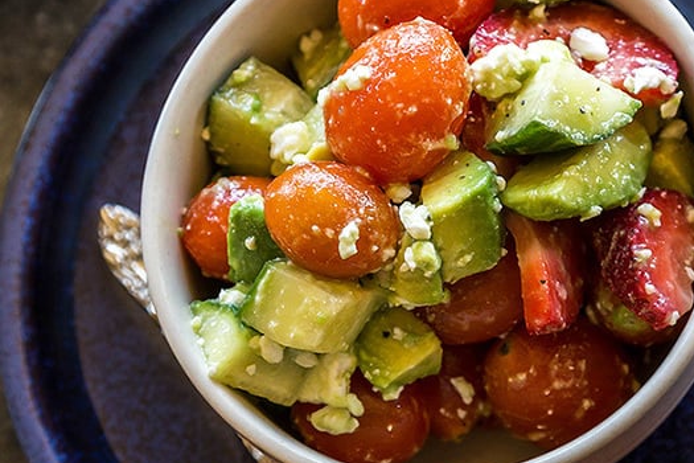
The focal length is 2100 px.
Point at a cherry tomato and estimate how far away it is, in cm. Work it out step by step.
Position in the image: (399, 101)
Edges: (360, 166), (443, 27)
Size in pixels = sqrt((443 - 360)^2 + (166 - 27)^2) = 162 px
Real size: about 3.0 cm
Depth = focal length * real size / size in pixels = 2100 * 3.0 / 162 = 38.9 cm
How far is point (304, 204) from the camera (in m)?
0.386
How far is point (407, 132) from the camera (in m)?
0.389
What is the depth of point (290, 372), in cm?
40.4
